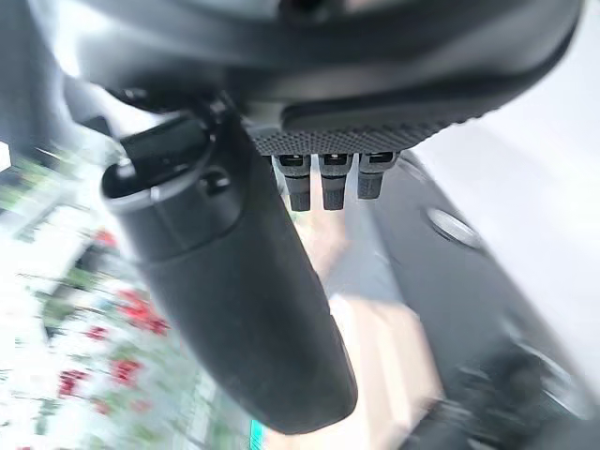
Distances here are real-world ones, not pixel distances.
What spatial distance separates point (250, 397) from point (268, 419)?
1.3 cm

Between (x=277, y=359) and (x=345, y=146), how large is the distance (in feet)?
0.20

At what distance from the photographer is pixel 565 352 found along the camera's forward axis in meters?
0.54

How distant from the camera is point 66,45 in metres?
0.04

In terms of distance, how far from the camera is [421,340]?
1.462ft

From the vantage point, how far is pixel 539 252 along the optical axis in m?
0.64

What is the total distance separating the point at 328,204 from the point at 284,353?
10.6 centimetres

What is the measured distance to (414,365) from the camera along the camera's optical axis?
16.00 inches

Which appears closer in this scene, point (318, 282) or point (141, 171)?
point (141, 171)

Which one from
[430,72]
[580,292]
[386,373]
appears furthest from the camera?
[580,292]

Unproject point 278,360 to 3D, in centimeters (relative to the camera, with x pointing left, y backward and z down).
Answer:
(0.5, -7.2, 3.3)

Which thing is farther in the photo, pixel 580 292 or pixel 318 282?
pixel 580 292

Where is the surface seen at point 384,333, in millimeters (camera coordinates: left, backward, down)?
(-132, -430, 156)

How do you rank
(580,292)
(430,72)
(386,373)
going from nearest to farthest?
(430,72) → (386,373) → (580,292)

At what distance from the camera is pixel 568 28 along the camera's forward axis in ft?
0.15

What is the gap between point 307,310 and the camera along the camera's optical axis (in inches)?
2.88

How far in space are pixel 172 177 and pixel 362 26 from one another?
0.04 meters

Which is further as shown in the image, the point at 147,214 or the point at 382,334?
the point at 382,334

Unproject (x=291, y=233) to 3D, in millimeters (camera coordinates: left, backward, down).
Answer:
(2, -69, 1)

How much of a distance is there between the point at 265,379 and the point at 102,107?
0.07 metres

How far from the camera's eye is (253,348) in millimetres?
68

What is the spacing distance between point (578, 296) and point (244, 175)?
766mm

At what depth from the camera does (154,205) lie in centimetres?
5.0
